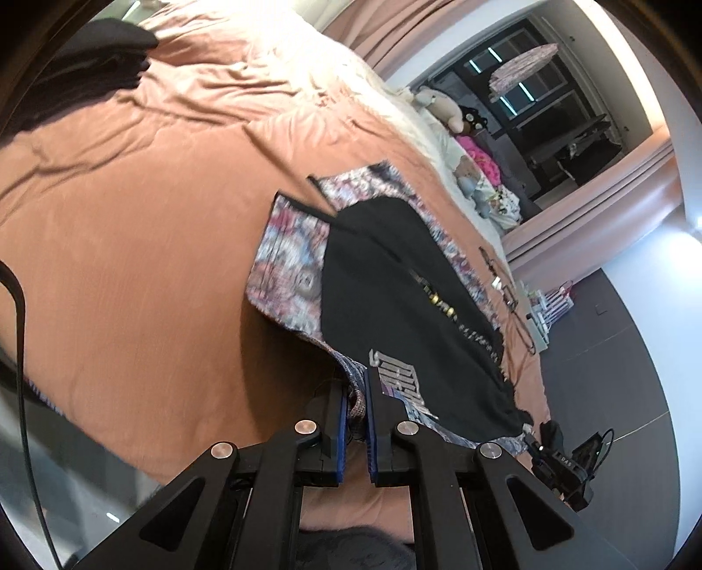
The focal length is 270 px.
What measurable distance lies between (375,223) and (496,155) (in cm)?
170.9

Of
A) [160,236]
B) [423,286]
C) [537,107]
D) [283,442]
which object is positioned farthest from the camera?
[537,107]

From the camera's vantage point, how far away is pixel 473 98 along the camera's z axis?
1.663m

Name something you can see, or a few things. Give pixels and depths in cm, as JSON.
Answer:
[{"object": "terracotta bedspread", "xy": [131, 219], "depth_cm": 15.2}]

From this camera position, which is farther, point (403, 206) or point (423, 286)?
point (403, 206)

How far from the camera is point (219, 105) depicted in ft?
0.964

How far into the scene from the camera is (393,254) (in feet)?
1.219

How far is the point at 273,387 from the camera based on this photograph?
0.605 feet

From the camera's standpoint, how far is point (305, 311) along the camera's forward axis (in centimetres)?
23.6

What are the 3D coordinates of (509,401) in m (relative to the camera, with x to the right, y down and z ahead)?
(0.290, 0.183, 0.415)

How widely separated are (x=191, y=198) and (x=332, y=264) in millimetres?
160

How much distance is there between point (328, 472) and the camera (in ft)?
0.208

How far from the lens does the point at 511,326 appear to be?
0.702 meters

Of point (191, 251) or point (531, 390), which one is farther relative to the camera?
point (531, 390)

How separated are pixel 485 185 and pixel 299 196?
1607 millimetres

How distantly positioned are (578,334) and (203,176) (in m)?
2.156

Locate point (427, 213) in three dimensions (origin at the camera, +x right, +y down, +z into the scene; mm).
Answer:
(171, -204, 577)

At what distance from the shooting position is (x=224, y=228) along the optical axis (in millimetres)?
218
